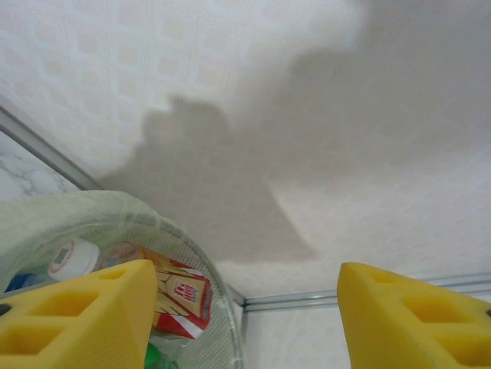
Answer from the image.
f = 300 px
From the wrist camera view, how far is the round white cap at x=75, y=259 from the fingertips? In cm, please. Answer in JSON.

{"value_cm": 15.3}

